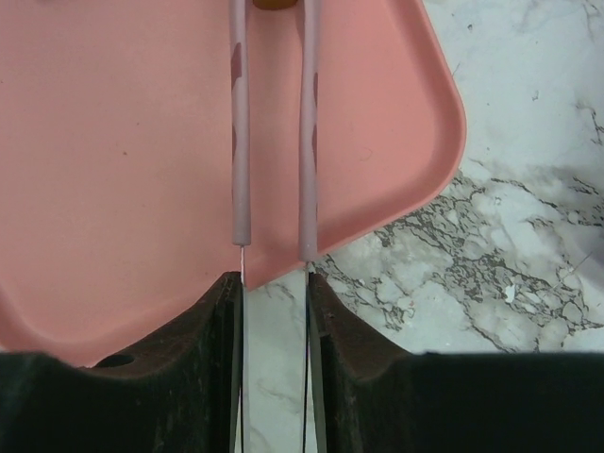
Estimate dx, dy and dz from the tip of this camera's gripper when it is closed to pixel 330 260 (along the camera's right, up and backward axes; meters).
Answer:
(0.023, 0.004, -0.041)

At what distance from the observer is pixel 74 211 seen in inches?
6.78

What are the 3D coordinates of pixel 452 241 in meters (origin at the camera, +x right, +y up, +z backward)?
(0.071, -0.007, -0.194)

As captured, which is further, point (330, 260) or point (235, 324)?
point (330, 260)

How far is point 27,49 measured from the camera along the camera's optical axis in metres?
0.161

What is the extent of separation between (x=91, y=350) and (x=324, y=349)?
0.471 feet

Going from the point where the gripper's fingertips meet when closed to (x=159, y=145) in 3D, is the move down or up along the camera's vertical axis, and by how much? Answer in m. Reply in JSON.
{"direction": "up", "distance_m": 0.054}

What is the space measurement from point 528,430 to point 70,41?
0.195m

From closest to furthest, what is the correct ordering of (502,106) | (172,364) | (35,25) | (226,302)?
(172,364), (226,302), (35,25), (502,106)

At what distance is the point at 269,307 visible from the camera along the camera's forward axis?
190 mm

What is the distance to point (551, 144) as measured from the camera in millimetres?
193

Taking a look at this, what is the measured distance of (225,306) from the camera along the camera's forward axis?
106mm

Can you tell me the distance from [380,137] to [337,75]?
0.105ft

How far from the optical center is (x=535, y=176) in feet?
0.636

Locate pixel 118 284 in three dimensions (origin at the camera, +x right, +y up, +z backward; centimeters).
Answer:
(-8.1, -2.6, -17.8)

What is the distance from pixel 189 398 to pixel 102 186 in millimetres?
135

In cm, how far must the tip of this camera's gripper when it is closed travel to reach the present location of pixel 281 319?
4.9

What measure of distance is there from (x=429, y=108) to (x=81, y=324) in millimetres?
181

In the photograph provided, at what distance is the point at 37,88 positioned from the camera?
16.4 centimetres

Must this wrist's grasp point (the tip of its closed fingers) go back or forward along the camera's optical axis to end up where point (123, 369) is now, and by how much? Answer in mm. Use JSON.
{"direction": "back", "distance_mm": 87}

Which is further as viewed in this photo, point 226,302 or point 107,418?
point 226,302

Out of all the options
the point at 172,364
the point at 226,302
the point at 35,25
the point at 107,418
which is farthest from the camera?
the point at 35,25

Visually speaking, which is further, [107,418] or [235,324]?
[235,324]

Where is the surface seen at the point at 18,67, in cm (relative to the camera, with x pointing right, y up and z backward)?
(-11.5, 6.5, -16.2)

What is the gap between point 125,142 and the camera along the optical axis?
0.170 metres

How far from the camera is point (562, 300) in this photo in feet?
0.672

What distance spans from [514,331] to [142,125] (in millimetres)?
200
